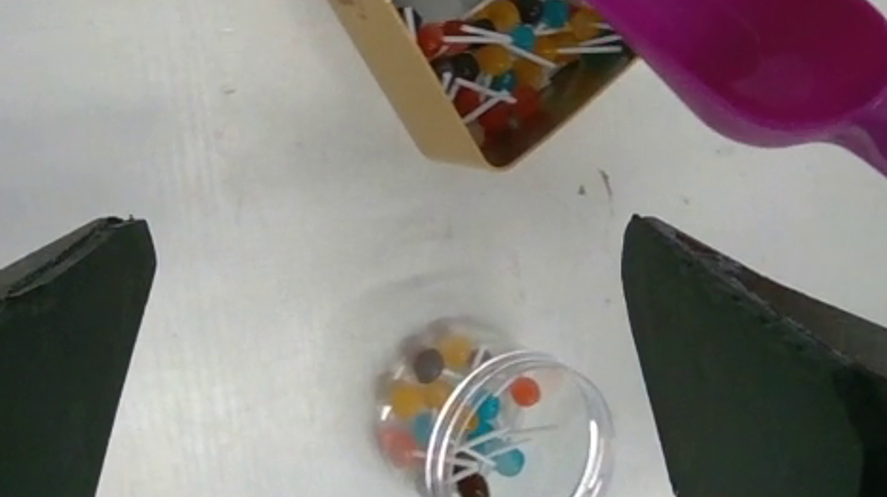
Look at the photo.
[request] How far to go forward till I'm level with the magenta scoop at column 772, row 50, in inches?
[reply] That'd be 3.8 inches.
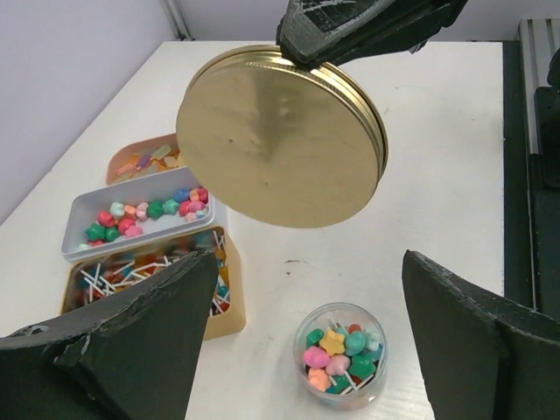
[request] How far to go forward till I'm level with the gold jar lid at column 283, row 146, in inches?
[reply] That'd be 1.1 inches.
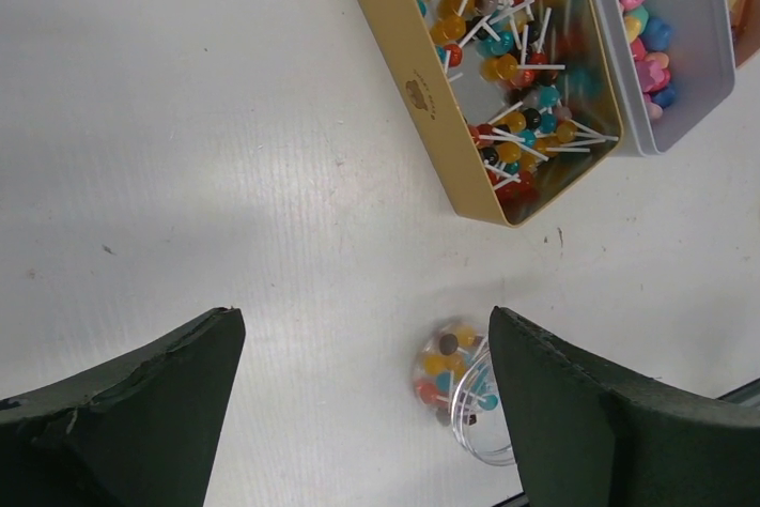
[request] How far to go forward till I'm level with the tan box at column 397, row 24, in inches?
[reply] That'd be 6.8 inches.
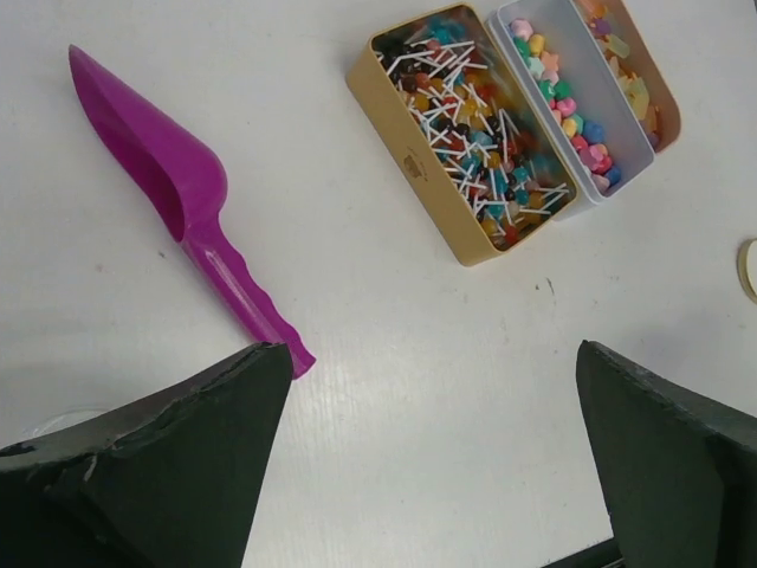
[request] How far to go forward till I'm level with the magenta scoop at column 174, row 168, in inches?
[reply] That'd be 6.1 inches.
